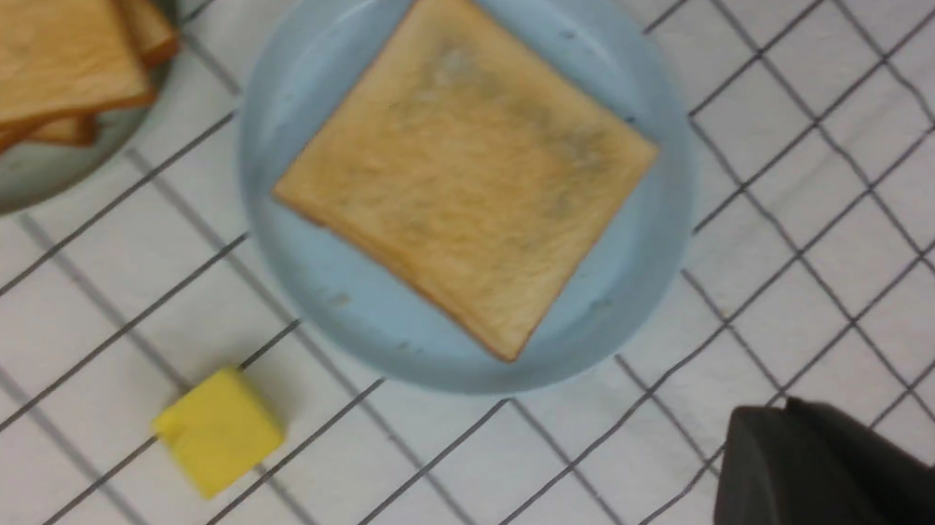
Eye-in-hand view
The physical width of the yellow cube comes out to 36 millimetres.
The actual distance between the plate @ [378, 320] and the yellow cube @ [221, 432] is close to 78 millimetres.
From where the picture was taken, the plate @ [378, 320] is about 347 millimetres away.
